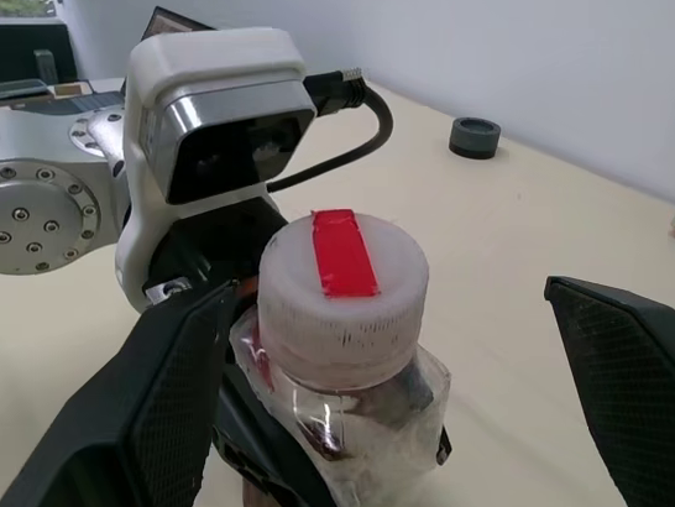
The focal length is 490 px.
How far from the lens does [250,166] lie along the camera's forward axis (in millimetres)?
153

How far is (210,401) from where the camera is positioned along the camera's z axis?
84mm

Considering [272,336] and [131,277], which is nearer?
[272,336]

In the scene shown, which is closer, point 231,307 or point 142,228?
point 231,307

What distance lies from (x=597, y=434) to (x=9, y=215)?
208 millimetres

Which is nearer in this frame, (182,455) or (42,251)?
(182,455)

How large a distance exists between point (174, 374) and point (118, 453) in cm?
1.5

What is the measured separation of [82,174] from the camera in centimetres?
19.9

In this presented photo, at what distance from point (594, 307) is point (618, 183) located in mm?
647

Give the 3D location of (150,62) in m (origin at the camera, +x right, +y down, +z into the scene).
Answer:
(-0.049, -0.050, 0.127)

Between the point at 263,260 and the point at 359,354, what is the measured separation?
0.030m

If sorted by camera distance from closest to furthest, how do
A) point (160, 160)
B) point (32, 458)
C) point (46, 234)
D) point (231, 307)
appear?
point (32, 458) < point (231, 307) < point (160, 160) < point (46, 234)

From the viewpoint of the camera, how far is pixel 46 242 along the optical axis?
20.5 cm

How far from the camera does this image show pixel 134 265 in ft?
0.579

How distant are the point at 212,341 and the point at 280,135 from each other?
0.076 metres

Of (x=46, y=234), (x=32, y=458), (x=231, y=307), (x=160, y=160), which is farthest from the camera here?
(x=46, y=234)

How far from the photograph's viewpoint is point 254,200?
0.184 meters

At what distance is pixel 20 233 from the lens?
196 mm

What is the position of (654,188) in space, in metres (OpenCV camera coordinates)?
(0.403, -0.082, 0.607)

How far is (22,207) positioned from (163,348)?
0.158 meters

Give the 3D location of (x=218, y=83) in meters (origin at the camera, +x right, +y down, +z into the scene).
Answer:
(-0.031, -0.045, 0.128)

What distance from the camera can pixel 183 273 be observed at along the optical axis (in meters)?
0.166

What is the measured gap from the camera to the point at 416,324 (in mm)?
109
